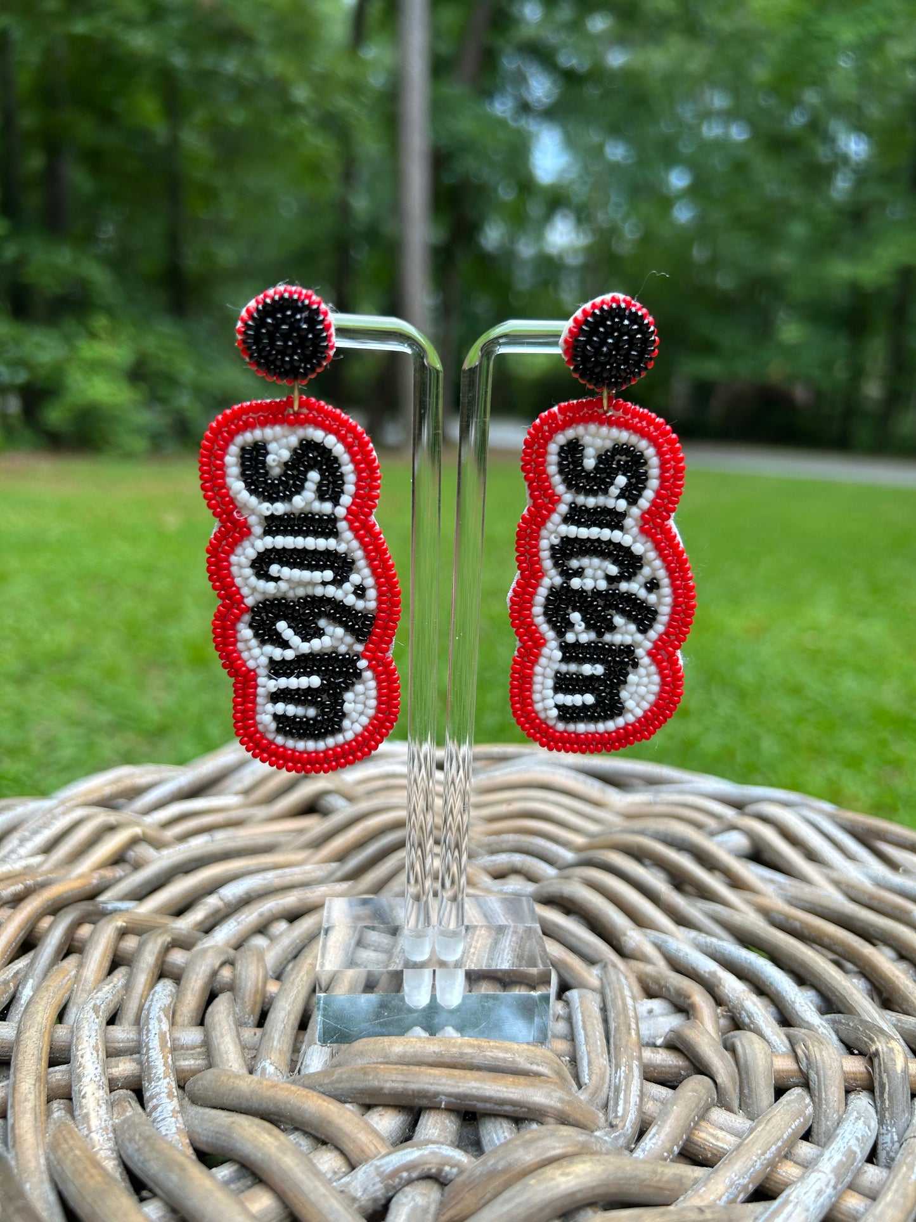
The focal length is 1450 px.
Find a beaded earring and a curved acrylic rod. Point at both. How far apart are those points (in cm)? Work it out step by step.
Beaded earring: at (299, 552), depth ≈ 24.9 cm
Curved acrylic rod: at (421, 607), depth ≈ 26.0 cm
Gap in the image plane ≈ 2.3 cm
Depth gap = 26.0 − 24.9 = 1.1 cm
Distance = √(gap in the image plane² + depth gap²) = √(2.3² + 1.1²) = 2.5 cm
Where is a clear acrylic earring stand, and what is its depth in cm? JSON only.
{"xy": [468, 931], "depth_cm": 26.5}
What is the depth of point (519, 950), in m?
0.258
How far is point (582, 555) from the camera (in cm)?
25.5
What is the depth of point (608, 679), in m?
0.260
